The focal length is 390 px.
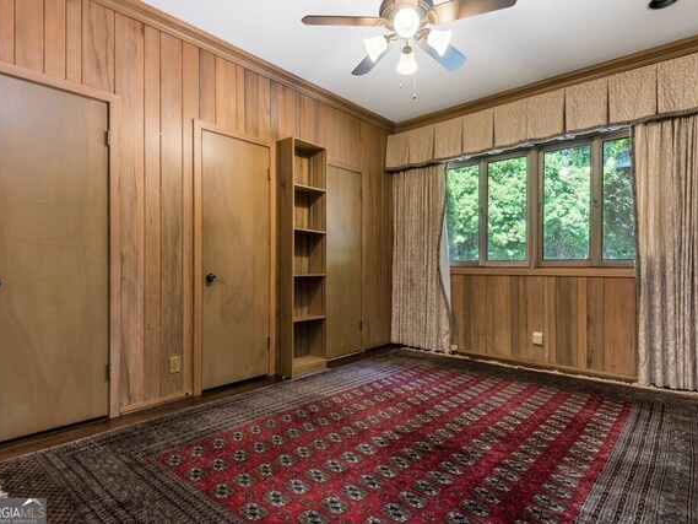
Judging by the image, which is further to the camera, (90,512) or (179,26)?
(179,26)

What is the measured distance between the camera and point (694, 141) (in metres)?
2.90

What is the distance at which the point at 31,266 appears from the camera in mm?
2275

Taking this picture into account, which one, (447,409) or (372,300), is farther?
(372,300)

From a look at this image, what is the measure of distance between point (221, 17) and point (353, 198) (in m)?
2.12

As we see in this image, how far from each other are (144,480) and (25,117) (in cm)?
210

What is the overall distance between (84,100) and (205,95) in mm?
863

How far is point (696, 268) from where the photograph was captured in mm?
2870

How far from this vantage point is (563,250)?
12.1 feet

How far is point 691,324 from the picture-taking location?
289 cm

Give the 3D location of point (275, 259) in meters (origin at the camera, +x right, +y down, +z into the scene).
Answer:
(-0.67, -0.02, 3.56)

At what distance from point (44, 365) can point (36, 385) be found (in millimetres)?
119

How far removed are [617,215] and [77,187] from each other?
419 centimetres

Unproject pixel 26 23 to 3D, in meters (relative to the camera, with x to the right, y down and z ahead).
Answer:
(-1.84, -1.36, 2.27)

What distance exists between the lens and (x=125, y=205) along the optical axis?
2644mm

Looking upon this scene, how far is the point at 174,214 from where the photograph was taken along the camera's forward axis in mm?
2895

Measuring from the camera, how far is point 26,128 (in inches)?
89.2

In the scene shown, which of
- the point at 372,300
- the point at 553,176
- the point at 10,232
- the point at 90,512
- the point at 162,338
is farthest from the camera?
the point at 372,300

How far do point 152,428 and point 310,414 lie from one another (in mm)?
949

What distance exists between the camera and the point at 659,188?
120 inches

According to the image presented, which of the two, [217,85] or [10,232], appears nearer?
[10,232]

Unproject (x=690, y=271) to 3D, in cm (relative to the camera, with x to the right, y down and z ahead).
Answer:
(263, 8, 289)

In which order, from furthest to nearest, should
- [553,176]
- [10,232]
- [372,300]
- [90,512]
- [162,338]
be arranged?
1. [372,300]
2. [553,176]
3. [162,338]
4. [10,232]
5. [90,512]
